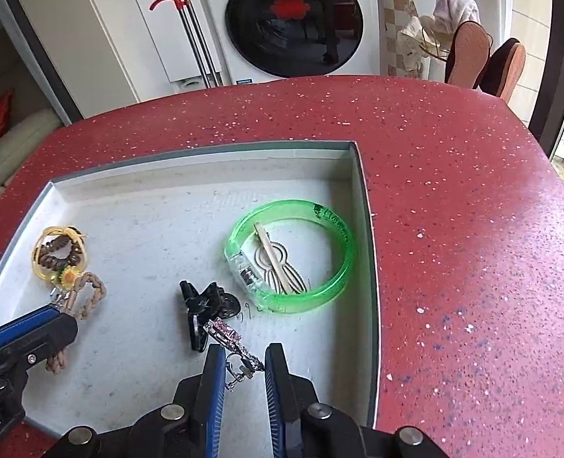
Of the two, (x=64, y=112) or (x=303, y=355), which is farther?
(x=64, y=112)

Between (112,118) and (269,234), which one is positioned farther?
(112,118)

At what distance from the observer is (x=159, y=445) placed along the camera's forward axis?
5.1cm

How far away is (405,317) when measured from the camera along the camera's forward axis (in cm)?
15.6

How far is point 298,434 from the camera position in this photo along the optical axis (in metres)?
0.062

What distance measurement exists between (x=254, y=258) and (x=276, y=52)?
111.2 cm

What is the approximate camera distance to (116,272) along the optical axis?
0.194 m

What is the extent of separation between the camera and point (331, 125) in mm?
283

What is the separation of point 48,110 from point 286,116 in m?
1.161

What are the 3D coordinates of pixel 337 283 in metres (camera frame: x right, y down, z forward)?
(0.029, 0.027, 0.154)

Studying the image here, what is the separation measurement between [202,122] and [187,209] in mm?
143

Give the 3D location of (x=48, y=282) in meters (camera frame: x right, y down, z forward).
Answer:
(-0.197, 0.038, 0.199)

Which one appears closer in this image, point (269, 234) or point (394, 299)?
point (394, 299)

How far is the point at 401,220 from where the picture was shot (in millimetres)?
200

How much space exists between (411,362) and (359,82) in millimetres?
326

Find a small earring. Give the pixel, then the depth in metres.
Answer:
(234, 351), 0.123 metres

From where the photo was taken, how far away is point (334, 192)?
0.713ft

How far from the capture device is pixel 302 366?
14.1 cm
